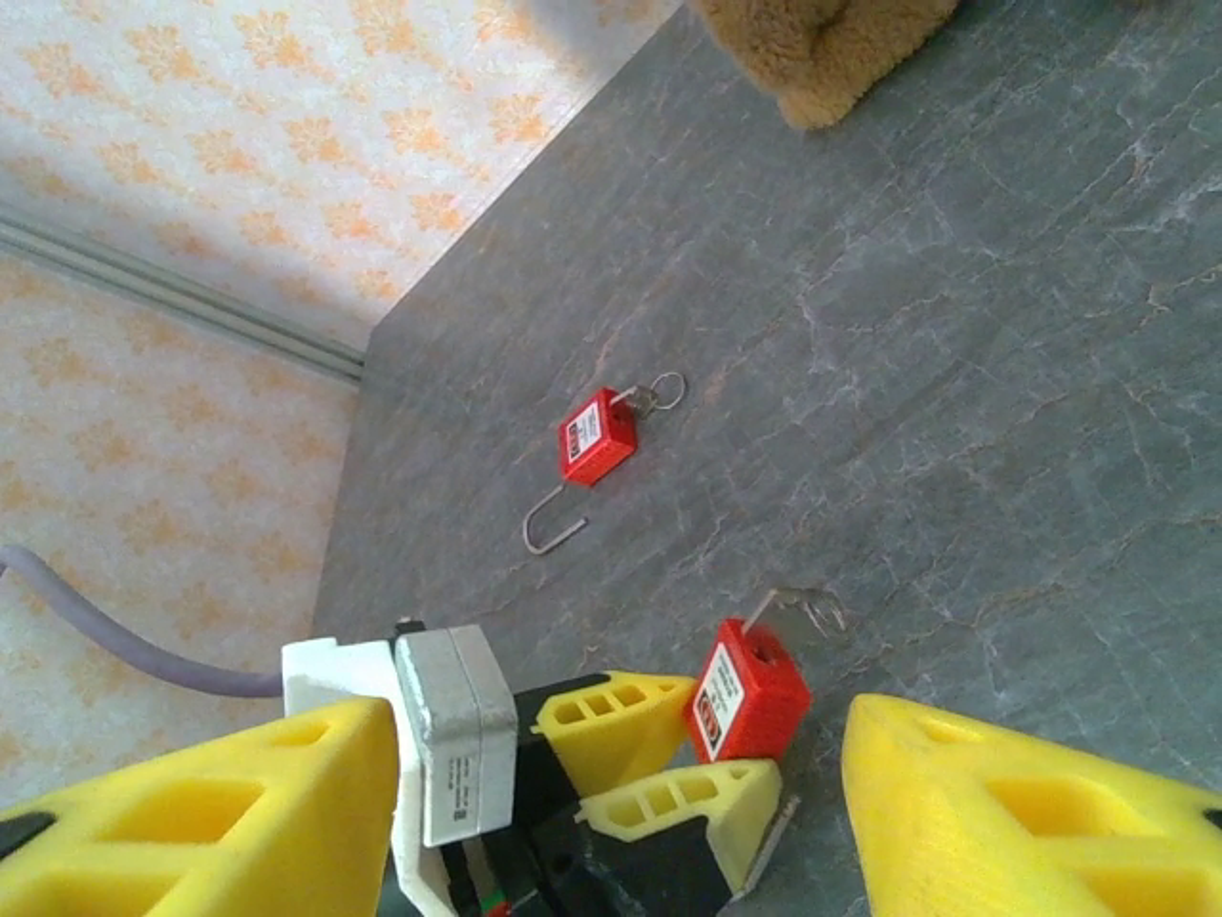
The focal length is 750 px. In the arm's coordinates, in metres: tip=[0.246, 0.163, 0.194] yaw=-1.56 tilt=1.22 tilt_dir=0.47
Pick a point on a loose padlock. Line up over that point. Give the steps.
Loose padlock: pixel (598, 436)
Going straight down, the gripper lands at: (1161, 815)
Gap right in the image ≈ -0.199 m
Gap up in the image ≈ 0.201 m
Image right, in the arm's axes = (cos(yaw), sin(yaw)) = (cos(-1.56), sin(-1.56)) = (0.011, -1.000)
Image up, in the arm's axes = (-sin(yaw), cos(yaw)) = (1.000, 0.011)
Move = gap right × image right + gap up × image up = -0.199 × (0.011, -1.000) + 0.201 × (1.000, 0.011) = (0.199, 0.201) m
Target = tip + move = (0.246, 0.163) + (0.199, 0.201) = (0.445, 0.364) m
Length of the move = √(0.199² + 0.201²) = 0.283 m
Lined up before the move (within 0.02 m)? 0.283 ≥ 0.02, so no
